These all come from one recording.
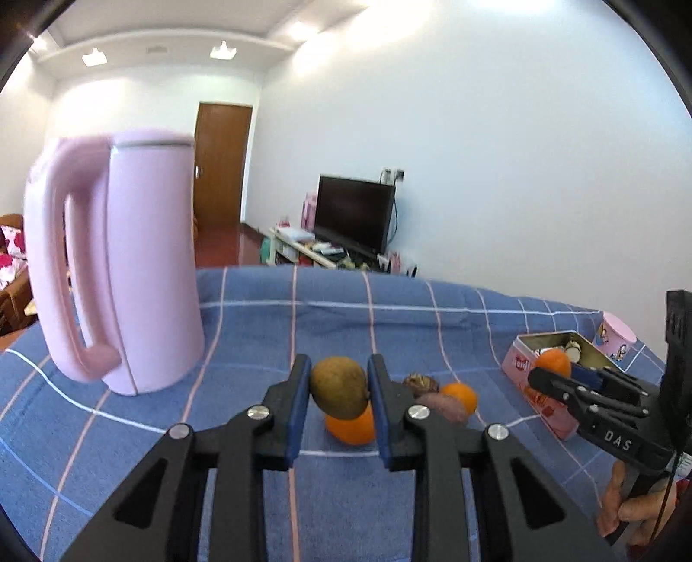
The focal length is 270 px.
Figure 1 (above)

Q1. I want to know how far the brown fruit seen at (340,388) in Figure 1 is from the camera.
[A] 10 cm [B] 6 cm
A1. A

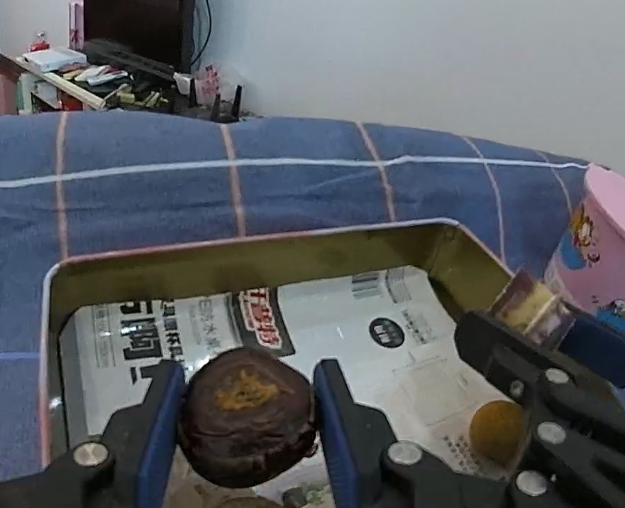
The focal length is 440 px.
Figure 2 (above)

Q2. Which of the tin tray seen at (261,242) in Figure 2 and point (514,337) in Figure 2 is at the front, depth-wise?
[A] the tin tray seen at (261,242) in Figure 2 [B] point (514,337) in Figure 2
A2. B

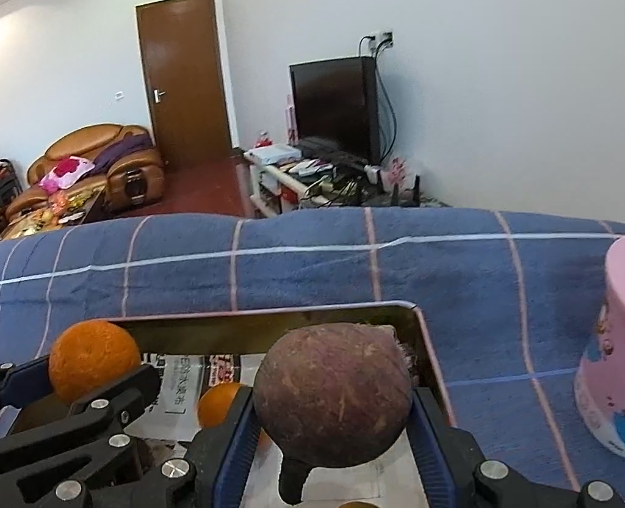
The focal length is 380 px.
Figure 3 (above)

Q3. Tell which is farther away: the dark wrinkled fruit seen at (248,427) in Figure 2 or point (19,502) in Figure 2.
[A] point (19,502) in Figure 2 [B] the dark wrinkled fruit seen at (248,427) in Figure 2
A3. B

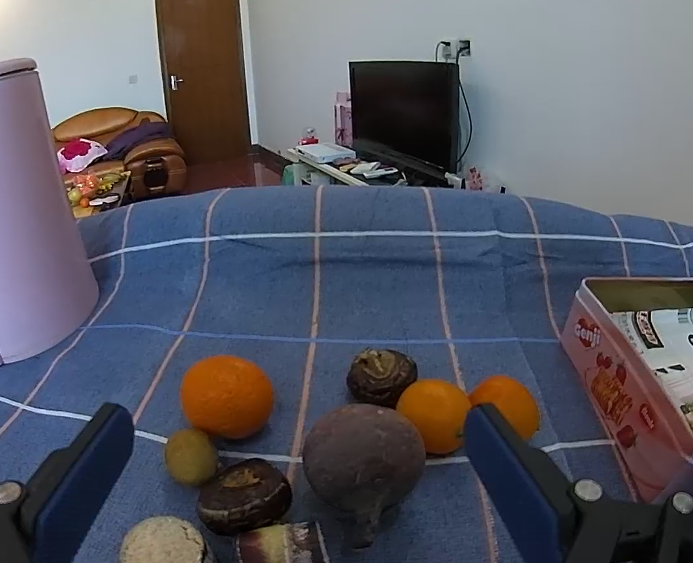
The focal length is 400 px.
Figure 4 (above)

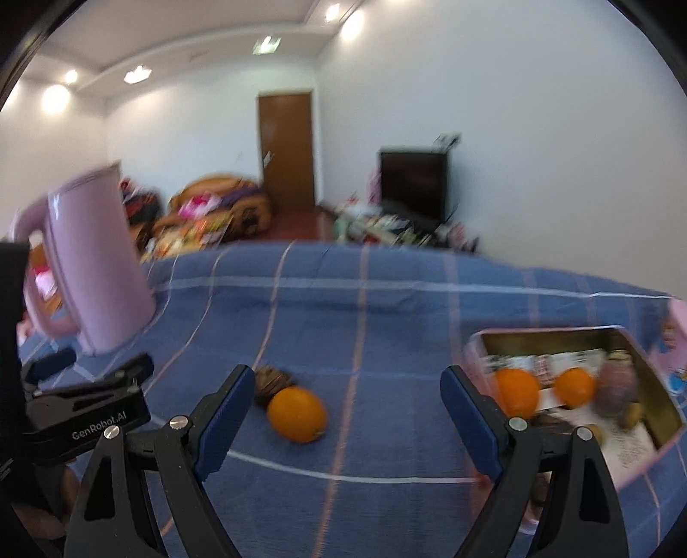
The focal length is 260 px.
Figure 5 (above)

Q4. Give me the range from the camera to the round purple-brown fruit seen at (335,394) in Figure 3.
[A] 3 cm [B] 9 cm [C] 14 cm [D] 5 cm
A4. B

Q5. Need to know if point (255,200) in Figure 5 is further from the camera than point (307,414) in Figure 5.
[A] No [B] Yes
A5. B

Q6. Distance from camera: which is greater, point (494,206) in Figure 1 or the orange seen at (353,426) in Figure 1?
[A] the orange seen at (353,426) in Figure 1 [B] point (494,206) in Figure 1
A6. B

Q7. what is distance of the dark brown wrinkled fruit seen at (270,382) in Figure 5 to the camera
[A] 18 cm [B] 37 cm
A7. A

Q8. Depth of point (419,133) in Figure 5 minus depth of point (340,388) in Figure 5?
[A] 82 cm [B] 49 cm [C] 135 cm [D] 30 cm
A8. C

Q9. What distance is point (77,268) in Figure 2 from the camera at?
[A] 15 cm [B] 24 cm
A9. A

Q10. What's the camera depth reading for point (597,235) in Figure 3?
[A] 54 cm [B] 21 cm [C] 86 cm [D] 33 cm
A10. B

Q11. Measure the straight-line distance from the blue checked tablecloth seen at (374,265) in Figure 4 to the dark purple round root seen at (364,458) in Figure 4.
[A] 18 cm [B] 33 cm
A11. A

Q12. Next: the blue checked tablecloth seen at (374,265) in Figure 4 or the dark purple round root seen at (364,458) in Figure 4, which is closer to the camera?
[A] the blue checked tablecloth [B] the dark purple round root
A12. B

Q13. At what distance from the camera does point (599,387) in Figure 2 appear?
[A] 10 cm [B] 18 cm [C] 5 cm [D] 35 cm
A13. A

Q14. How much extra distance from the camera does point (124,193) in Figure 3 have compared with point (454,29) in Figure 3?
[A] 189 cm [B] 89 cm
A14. A

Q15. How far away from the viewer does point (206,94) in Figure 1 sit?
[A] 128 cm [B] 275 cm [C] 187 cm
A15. B

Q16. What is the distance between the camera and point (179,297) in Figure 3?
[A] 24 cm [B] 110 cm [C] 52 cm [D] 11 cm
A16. A

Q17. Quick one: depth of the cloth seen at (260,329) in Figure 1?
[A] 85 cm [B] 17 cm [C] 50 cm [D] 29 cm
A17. D

